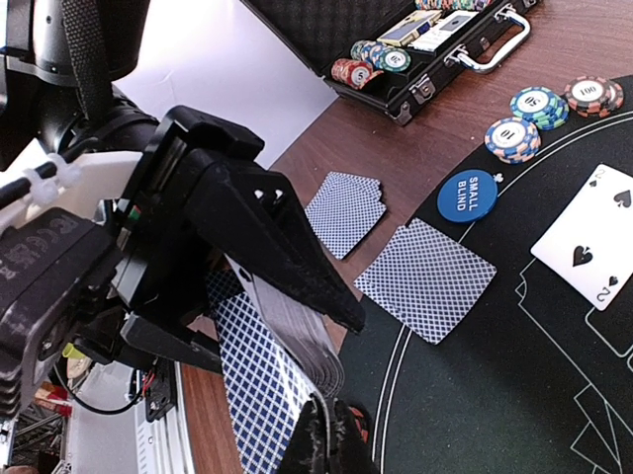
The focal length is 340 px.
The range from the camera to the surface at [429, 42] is 345 millimeters.
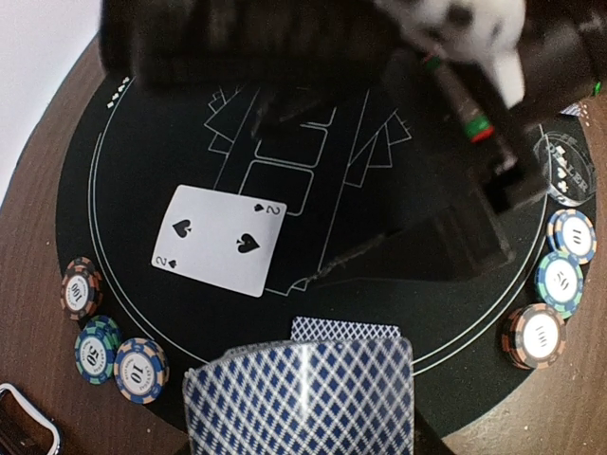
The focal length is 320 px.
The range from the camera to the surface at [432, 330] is 173 millimeters.
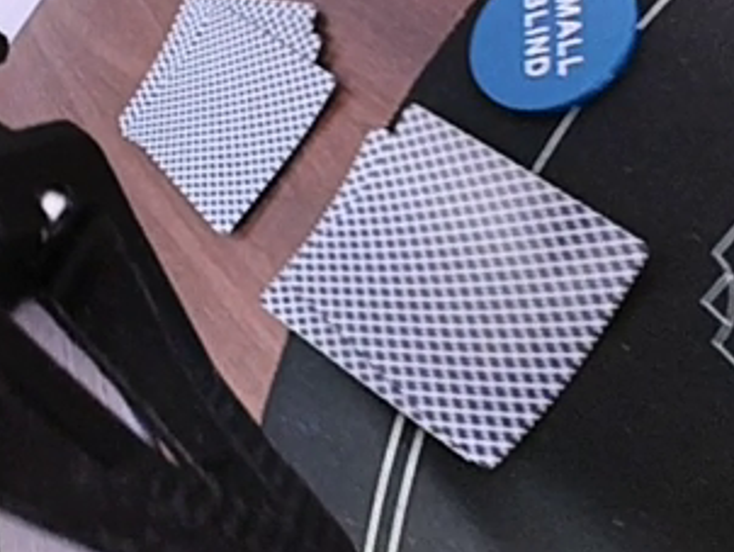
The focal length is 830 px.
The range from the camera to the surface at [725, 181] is 173 millimeters.
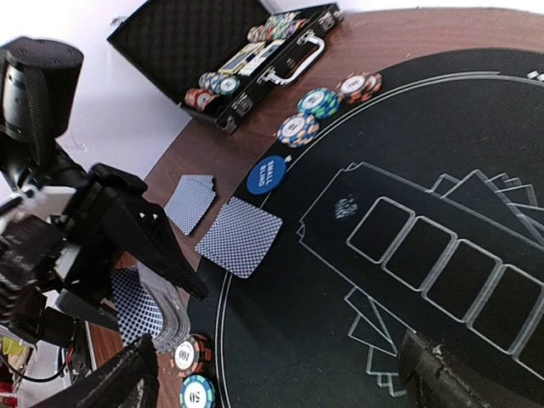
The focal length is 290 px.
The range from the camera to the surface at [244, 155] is 356 millimeters.
